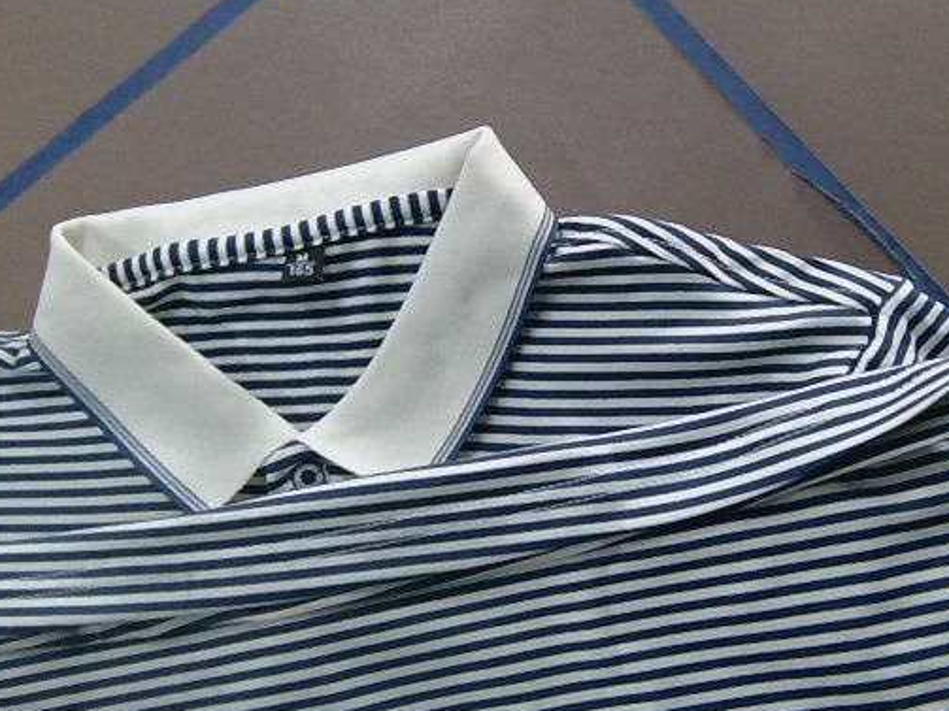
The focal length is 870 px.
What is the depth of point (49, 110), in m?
0.336
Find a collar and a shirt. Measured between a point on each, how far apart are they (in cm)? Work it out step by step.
Collar: pixel (185, 421), depth: about 30.1 cm
Shirt: pixel (432, 515), depth: about 28.5 cm
Difference in the image plane: about 9.3 cm
Depth difference = 30.1 - 28.5 = 1.6 cm
Total distance = sqrt(difference in the image plane^2 + depth difference^2) = sqrt(9.3^2 + 1.6^2) = 9.4 cm
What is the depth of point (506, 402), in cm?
30.1
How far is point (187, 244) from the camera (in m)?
0.312
